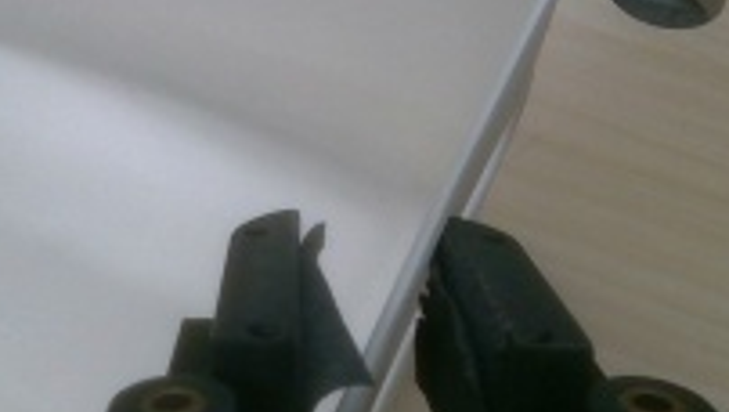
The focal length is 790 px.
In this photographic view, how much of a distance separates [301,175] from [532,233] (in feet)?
0.27

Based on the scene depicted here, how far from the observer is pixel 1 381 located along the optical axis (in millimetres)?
229

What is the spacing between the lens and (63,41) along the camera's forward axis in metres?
0.29

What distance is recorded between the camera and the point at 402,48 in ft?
0.79

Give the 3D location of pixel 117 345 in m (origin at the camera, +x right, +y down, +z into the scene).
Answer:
(-0.077, 0.043, 0.237)

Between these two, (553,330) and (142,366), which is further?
(142,366)

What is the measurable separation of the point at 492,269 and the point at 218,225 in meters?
0.18

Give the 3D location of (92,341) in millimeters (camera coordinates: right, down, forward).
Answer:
(-85, 42, 237)

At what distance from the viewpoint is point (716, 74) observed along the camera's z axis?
1.038ft

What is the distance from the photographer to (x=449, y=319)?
3.47 inches

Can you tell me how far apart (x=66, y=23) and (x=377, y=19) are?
0.12 meters

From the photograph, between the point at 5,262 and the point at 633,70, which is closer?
the point at 5,262

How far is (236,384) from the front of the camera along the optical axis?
0.242 feet

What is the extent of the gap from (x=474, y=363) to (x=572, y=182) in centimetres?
21.7

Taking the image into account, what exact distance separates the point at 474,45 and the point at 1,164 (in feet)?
0.55

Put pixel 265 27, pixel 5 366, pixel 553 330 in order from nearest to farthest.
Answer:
1. pixel 553 330
2. pixel 5 366
3. pixel 265 27

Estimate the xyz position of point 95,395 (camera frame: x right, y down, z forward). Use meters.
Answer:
(-0.081, 0.057, 0.228)

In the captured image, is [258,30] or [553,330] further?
[258,30]

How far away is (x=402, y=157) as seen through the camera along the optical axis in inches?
10.25

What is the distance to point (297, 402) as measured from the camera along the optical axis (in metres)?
0.08

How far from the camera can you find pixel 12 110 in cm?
28.2

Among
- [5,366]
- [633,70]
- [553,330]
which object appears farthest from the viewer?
[633,70]
